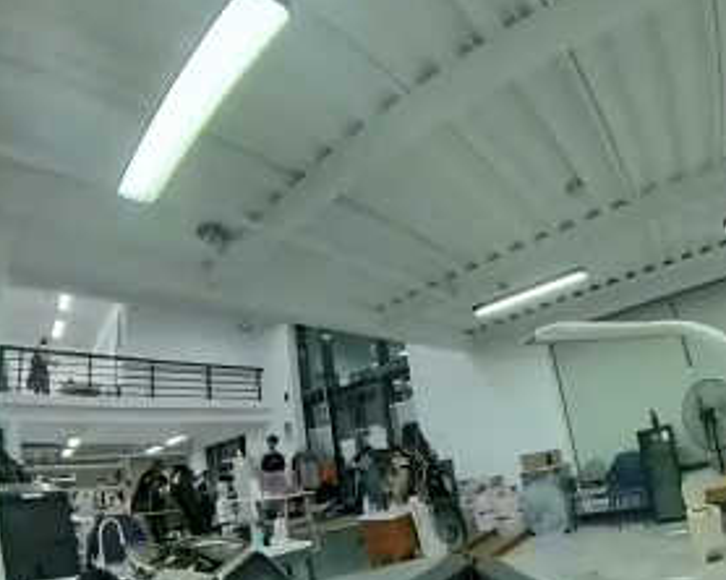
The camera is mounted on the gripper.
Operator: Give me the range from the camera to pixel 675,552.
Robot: Its depth is about 207.4 cm.
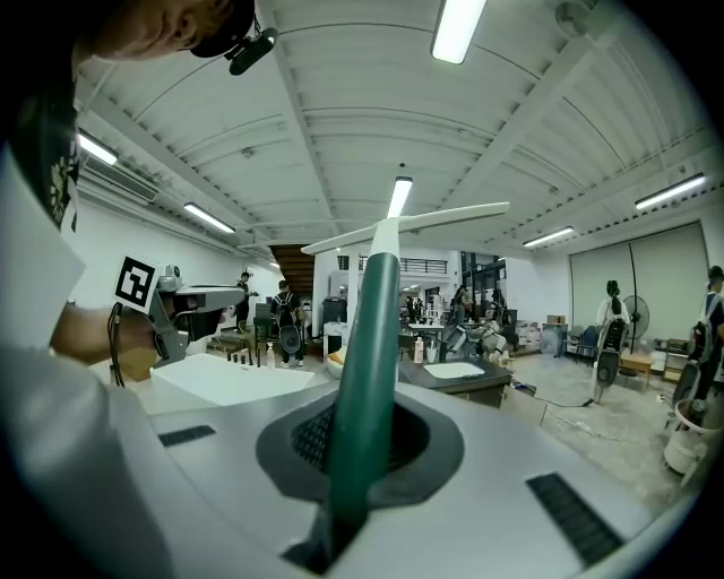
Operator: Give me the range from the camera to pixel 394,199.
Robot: Its depth is about 201.6 cm.
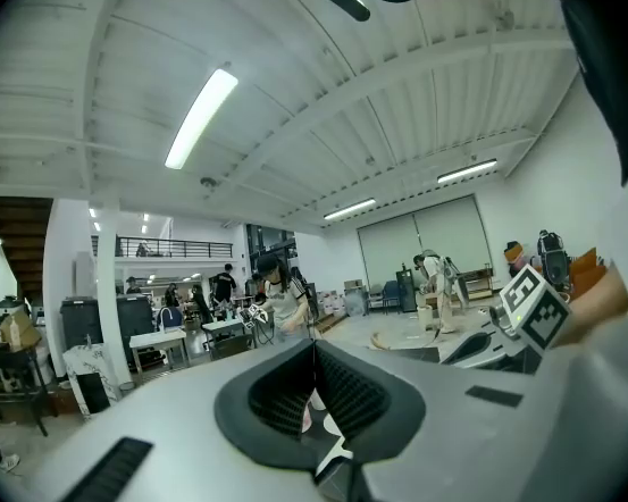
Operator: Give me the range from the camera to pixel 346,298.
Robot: Its depth is about 470.3 cm.
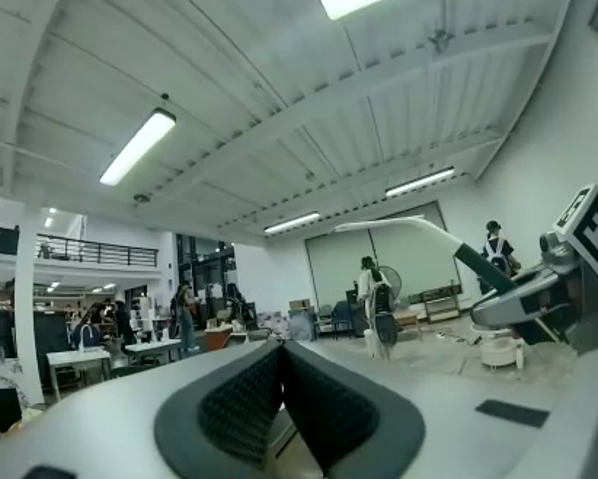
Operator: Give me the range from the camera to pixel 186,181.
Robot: Its depth is about 243.7 cm.
